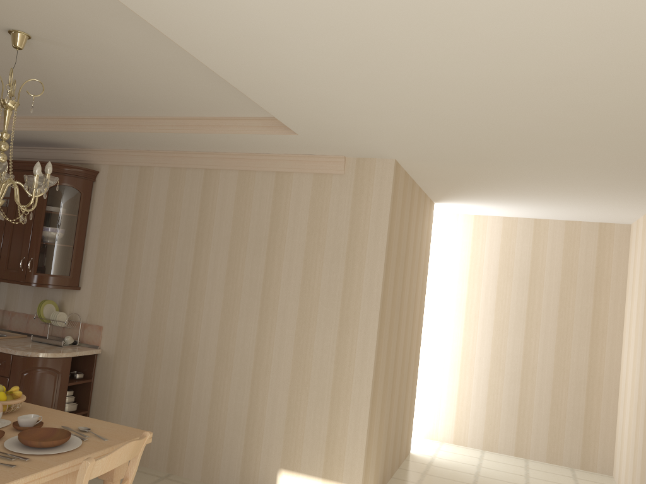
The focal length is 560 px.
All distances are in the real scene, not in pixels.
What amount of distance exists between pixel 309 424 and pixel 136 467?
1.66m

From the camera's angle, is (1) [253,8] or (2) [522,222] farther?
(2) [522,222]

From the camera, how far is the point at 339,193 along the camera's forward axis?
405 centimetres

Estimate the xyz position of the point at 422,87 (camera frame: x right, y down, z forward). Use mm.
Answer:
(444, -691, 2497)

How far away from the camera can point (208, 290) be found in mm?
4325

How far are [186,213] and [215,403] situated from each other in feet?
4.89

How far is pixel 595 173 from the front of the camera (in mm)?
3722

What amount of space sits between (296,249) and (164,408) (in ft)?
5.33

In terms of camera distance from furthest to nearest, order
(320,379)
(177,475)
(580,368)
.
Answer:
(580,368) → (177,475) → (320,379)

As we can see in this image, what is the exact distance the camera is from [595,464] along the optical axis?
18.2ft

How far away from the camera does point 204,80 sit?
304cm

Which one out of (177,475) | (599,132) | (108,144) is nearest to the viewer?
(599,132)

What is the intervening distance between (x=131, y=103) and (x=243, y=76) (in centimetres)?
136

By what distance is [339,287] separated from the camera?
13.0ft

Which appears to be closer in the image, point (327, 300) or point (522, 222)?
point (327, 300)

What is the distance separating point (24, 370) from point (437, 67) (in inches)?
143

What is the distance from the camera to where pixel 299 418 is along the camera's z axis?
3972 mm

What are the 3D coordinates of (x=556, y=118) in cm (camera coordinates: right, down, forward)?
(113, -60, 271)

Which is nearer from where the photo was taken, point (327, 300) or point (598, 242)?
point (327, 300)

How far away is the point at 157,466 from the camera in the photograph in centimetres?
432

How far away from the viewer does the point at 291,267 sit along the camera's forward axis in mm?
4114

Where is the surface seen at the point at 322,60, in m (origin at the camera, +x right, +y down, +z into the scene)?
(0.00, -0.75, 2.31)

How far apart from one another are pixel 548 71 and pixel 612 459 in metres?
4.76
